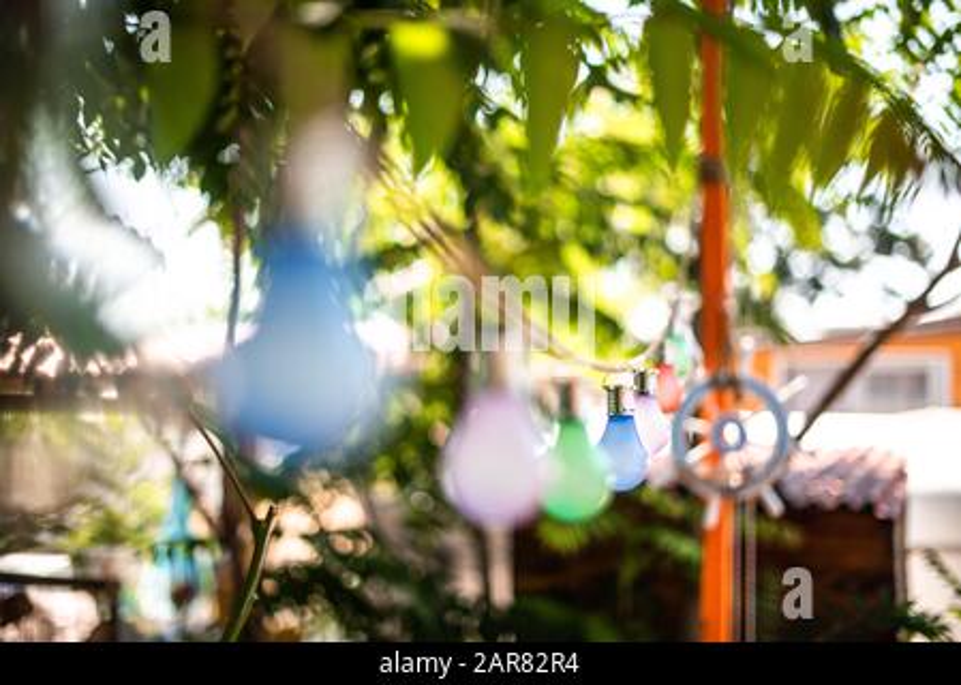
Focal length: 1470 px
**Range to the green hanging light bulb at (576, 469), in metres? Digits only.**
1.125

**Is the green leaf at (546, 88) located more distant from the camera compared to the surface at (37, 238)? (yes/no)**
No

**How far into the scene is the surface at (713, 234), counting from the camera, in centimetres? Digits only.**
121.3

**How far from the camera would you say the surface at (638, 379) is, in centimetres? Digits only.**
103.7

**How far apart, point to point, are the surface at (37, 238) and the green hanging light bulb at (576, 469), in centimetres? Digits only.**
43.1

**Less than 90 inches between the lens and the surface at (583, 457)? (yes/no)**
Yes

